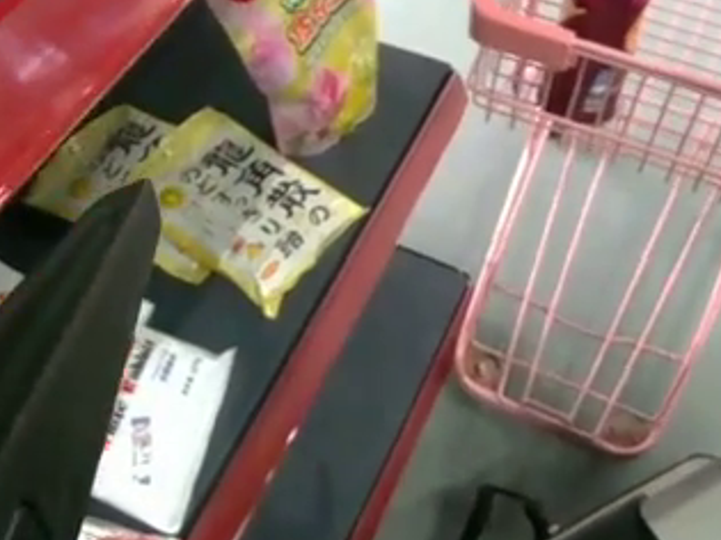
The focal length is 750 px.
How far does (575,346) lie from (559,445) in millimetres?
144

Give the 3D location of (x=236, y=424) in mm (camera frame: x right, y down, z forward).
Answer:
(-93, 117, 571)

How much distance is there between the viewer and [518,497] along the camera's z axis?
0.99 metres

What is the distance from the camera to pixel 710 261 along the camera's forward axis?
1137mm

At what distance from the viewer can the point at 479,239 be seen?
1207 mm

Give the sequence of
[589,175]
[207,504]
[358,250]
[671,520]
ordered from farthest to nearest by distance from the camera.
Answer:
1. [589,175]
2. [358,250]
3. [207,504]
4. [671,520]

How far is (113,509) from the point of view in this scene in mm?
532

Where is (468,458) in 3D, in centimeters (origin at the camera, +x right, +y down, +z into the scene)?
(14.8, 26.2, 103.4)

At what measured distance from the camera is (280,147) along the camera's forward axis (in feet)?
2.25

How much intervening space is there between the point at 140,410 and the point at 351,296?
0.20 m

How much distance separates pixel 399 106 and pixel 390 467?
46.4cm

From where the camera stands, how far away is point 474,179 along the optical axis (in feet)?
4.14

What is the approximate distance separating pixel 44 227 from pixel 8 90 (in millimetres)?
484

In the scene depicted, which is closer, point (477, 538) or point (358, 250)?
point (358, 250)

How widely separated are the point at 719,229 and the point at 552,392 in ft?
1.31

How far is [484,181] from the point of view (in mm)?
1258

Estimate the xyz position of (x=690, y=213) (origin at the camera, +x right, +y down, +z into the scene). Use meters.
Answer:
(0.538, -0.090, 1.191)

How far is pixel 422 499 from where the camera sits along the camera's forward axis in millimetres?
1011

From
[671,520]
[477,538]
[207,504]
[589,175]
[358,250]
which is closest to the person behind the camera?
[671,520]

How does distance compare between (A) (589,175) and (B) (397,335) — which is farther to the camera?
(A) (589,175)

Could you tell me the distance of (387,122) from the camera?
712 mm

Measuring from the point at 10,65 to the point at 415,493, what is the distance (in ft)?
2.93

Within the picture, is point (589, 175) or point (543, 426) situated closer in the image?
point (543, 426)
